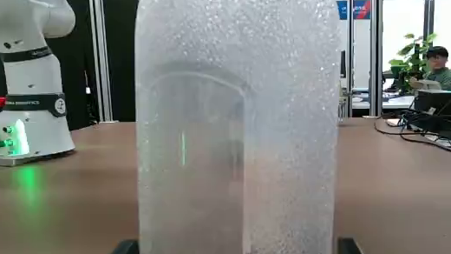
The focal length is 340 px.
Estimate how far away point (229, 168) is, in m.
0.117
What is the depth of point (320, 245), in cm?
13.1
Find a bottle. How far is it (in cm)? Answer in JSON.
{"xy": [238, 55], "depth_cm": 11.3}
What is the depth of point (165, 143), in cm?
11.6
